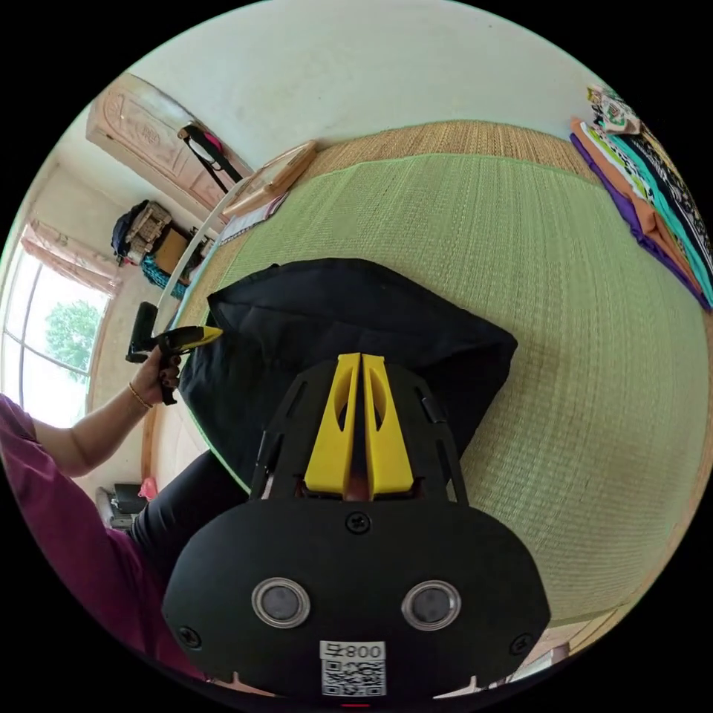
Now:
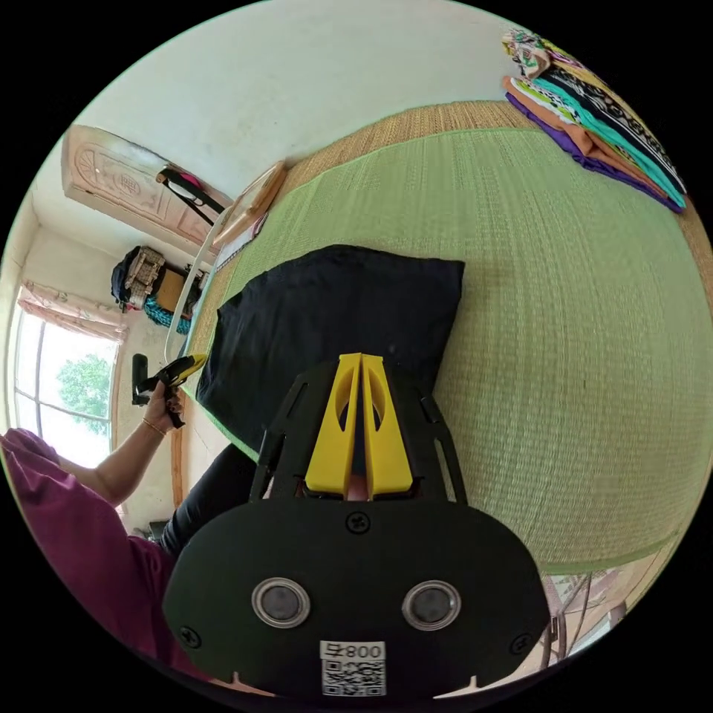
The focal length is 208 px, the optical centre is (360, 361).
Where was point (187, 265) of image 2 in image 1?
[193, 228]
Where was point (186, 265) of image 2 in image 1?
[191, 228]
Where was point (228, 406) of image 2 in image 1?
[211, 409]
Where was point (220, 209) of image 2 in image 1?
[238, 177]
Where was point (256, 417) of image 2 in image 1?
[242, 433]
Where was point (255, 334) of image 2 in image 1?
[251, 335]
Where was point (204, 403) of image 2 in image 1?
[186, 397]
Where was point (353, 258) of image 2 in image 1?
[383, 278]
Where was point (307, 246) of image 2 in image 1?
[327, 246]
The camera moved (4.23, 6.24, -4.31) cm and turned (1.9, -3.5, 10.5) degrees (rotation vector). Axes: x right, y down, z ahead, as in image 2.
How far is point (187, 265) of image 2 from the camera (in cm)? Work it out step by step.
Match in image 1: (193, 228)
Lens distortion: too large to triangulate
Depth ≈ 175.6 cm
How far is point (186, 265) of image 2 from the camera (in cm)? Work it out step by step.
Match in image 1: (191, 228)
Lens distortion: too large to triangulate
Depth ≈ 175.4 cm
